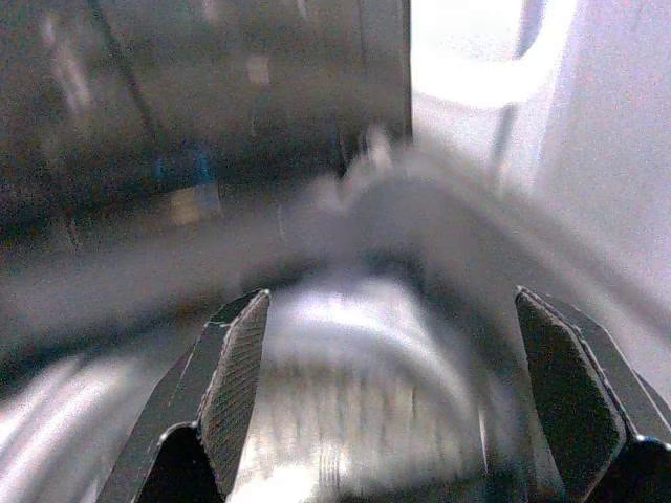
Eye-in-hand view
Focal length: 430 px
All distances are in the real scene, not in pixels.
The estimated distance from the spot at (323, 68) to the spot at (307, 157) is 6.4 centimeters.
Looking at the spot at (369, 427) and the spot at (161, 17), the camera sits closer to the spot at (161, 17).
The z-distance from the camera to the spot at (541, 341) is 9.4 centimeters.
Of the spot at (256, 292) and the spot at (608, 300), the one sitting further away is the spot at (608, 300).
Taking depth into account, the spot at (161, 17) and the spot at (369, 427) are 35.5 centimeters apart.
